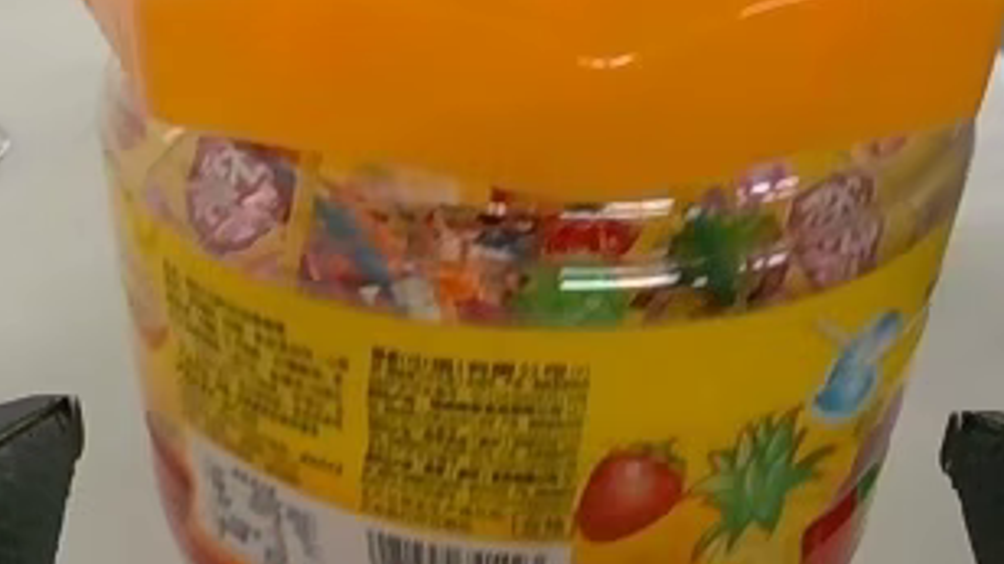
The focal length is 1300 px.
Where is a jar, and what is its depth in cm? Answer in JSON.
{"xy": [598, 350], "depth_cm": 15.4}
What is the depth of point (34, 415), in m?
0.095
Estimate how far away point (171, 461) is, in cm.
20.8
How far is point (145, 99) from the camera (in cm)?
15.7
